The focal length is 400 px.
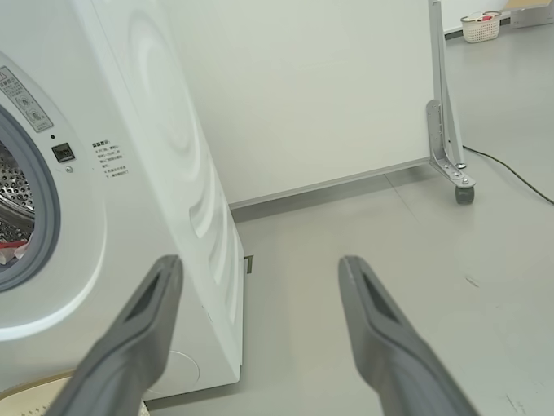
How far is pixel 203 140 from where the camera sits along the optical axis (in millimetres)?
918

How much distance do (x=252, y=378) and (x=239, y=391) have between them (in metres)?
0.03

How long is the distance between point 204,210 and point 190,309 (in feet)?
0.71

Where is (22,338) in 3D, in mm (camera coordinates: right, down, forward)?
(-390, 196, 561)

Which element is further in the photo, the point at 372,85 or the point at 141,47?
the point at 372,85

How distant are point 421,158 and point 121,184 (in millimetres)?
895

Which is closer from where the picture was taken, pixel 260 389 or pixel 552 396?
pixel 552 396

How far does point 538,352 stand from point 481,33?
9.028ft

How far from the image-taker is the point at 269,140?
1.11 meters

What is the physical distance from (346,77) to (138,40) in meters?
0.61

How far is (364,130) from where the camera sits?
1.12 meters

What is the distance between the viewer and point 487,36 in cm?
279.2

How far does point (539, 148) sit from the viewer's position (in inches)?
44.81

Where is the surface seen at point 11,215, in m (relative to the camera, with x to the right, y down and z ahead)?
(-0.448, 0.010, 0.644)

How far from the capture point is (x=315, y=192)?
1.29m

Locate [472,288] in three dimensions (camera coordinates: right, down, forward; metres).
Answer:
(0.338, 0.140, 0.709)

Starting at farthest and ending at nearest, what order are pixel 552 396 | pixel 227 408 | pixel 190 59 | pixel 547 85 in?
pixel 547 85 > pixel 190 59 > pixel 227 408 > pixel 552 396

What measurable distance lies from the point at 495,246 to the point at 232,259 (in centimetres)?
52.4

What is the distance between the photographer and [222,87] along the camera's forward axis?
105.8cm

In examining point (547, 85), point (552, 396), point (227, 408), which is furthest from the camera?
point (547, 85)

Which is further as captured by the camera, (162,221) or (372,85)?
(372,85)

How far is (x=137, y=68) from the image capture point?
1.829 feet

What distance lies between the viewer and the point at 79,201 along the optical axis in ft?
1.65
